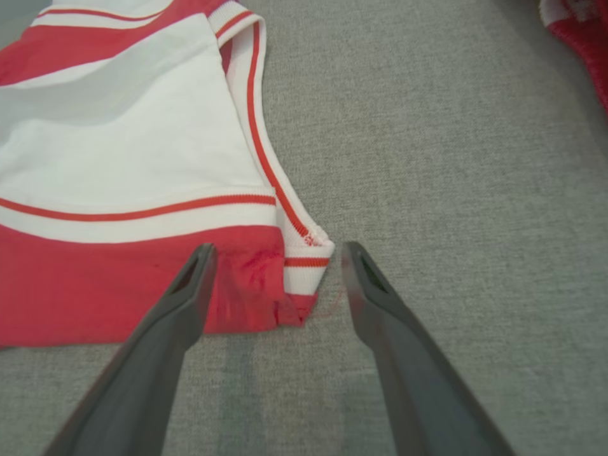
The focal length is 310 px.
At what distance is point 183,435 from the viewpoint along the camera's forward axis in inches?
4.39

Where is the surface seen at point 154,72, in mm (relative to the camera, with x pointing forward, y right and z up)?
(158, -80, 84)

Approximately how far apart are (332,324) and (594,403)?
0.088m

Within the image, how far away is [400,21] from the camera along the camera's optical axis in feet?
0.600

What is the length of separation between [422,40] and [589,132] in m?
0.090

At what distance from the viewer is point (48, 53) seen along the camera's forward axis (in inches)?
7.33

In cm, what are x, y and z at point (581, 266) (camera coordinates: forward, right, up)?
(12.3, 10.1, -1.4)

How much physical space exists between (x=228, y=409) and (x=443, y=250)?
0.102 meters

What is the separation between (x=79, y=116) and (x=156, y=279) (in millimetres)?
104

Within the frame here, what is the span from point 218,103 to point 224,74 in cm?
3.5

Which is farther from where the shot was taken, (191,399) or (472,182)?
(472,182)

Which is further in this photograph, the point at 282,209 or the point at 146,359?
the point at 282,209

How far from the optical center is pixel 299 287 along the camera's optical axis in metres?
0.120

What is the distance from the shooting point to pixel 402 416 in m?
0.067

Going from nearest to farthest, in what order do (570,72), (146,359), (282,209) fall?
(146,359) → (282,209) → (570,72)

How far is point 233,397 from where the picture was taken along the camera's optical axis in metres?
0.115

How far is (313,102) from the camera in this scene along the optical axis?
0.533ft

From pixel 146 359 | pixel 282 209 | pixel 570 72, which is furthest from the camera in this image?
pixel 570 72

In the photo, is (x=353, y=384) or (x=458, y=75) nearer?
(x=353, y=384)

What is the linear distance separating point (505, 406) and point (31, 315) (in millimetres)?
186

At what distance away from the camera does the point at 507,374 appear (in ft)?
0.370

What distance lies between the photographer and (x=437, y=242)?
0.426 feet

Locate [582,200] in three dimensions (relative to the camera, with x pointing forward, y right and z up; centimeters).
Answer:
(13.2, 10.9, 1.1)
